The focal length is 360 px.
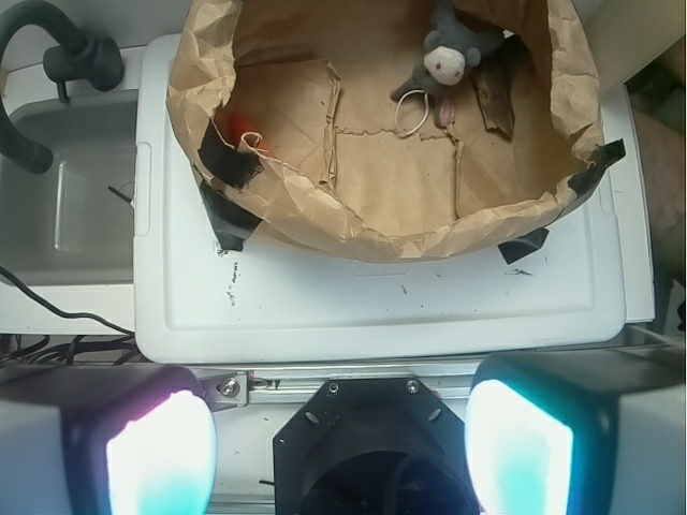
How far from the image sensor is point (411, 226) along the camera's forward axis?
0.297m

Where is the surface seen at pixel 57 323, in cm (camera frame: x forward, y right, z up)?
(31.1, -24.9, -5.6)

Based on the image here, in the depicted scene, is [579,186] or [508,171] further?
[508,171]

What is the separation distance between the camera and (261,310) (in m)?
0.293

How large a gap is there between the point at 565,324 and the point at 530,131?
0.164 metres

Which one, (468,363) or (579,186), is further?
(468,363)

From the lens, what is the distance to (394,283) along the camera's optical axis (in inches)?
11.50

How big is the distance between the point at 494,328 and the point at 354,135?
0.657 feet

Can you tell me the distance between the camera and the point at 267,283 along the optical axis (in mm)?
295

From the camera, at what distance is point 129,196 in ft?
1.069

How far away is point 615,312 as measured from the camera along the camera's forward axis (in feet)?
0.928

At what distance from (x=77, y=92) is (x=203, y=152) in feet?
0.876

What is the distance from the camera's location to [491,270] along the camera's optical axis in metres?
0.291

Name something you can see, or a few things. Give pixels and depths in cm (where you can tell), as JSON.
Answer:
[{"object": "bunny", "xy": [450, 59], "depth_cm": 25.5}, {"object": "grey sink", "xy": [64, 205], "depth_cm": 33.2}, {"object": "bag", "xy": [376, 237]}, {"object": "white tray", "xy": [376, 306], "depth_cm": 29.1}]

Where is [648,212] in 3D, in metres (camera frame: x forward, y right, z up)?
(0.293, 0.290, 0.045)

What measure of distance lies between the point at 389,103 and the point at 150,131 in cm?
21.4

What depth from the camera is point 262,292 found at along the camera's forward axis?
0.967 feet

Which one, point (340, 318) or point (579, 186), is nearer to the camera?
point (579, 186)
